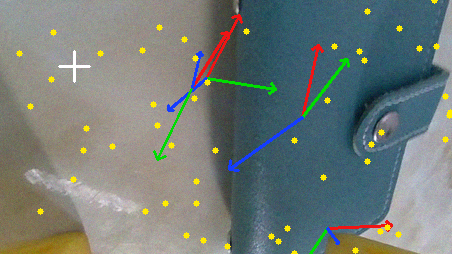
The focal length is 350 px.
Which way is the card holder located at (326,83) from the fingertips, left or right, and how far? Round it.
right: 3 cm
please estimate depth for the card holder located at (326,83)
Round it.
about 9 cm
